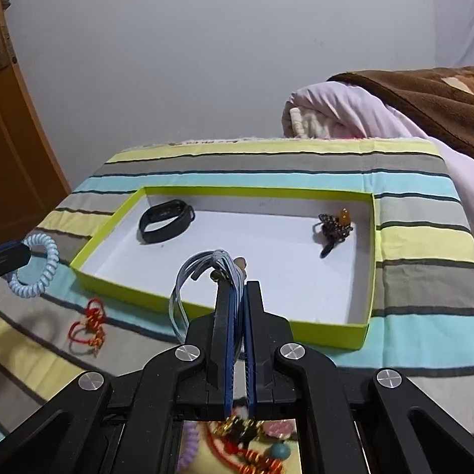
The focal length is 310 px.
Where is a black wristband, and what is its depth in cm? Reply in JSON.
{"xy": [166, 221], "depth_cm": 36.8}
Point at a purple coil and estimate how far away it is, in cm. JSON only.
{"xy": [188, 449], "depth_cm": 15.3}
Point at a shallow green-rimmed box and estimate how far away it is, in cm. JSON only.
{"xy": [287, 267], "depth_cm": 27.2}
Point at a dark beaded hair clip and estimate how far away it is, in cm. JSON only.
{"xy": [332, 230], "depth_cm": 27.4}
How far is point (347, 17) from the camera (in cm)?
120.1
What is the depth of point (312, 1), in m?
1.141
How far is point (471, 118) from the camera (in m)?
0.470
